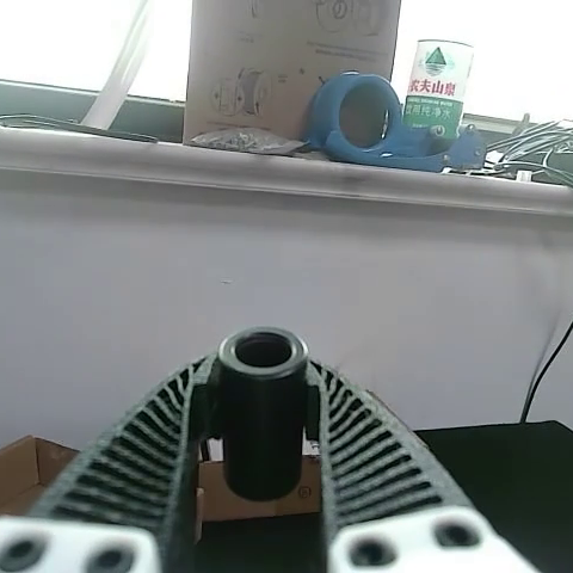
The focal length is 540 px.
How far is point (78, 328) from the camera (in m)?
0.467
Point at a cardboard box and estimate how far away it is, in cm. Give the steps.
Location: (263, 54)
Endpoints: (189, 71), (390, 71)
Apparent span = 390 - 189 = 201 px
Real span ~ 19.6 cm
Depth = focal length * real span / apparent span = 540 * 19.6 / 201 = 52.7 cm
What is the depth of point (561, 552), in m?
0.395
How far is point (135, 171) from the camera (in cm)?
42.5
